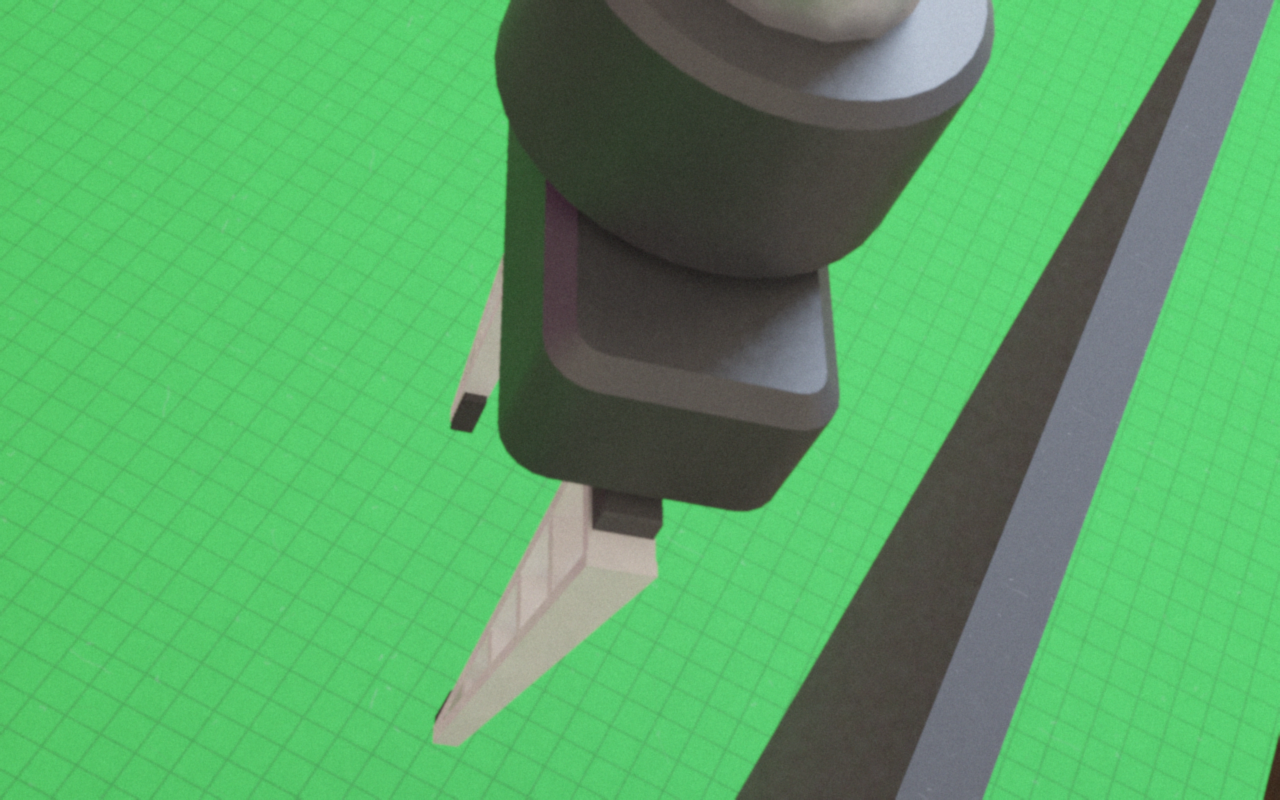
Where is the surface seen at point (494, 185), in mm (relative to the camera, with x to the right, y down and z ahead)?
(-131, -193, 1729)

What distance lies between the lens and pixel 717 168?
0.286 metres

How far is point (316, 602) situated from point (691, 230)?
1167mm

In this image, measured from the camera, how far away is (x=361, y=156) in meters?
1.713

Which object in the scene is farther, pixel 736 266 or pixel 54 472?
pixel 54 472

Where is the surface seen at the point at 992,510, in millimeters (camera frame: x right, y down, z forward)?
(108, 34, 591)

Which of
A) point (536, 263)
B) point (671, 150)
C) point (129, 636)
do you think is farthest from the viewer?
point (129, 636)

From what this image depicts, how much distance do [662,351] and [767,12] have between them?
0.176 ft

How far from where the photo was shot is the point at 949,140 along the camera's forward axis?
6.265 ft

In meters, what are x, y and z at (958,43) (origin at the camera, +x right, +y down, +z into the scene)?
(0.049, -0.055, 0.295)

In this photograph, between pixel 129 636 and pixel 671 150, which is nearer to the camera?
pixel 671 150

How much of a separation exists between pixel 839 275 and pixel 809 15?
148.8 centimetres

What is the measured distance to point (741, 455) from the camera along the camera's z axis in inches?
12.10

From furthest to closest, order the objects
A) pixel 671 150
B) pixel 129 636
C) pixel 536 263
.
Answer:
pixel 129 636, pixel 536 263, pixel 671 150

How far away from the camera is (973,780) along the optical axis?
482mm

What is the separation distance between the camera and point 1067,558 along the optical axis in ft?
1.750

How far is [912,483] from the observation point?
1625 mm

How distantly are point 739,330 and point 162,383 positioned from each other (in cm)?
127.1

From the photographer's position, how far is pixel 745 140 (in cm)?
28.0

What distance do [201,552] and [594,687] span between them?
30.9 centimetres

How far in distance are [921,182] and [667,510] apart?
0.500 meters

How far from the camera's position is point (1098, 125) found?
6.488ft
